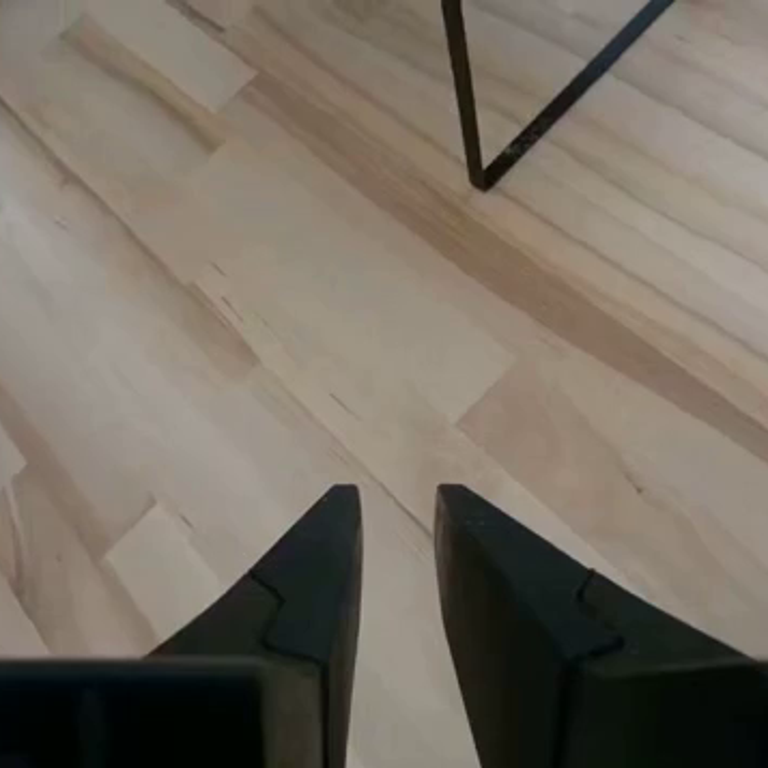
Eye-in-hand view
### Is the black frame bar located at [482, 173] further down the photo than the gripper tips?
no

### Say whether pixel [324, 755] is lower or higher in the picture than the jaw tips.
lower

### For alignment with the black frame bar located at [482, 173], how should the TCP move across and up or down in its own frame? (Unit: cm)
right: 6.7; up: 3.3

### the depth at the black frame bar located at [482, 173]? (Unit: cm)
39.2

